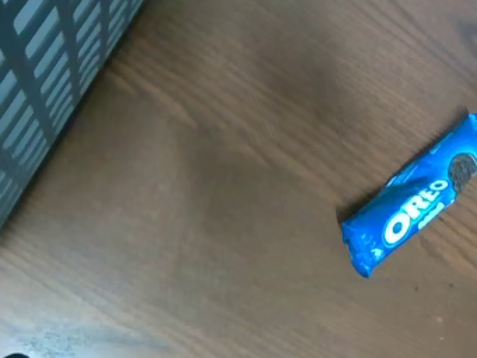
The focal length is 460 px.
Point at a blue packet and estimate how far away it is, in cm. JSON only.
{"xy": [421, 190], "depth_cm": 41.3}
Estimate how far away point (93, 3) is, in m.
0.25
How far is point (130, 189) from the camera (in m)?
0.40
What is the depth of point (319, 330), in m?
0.41
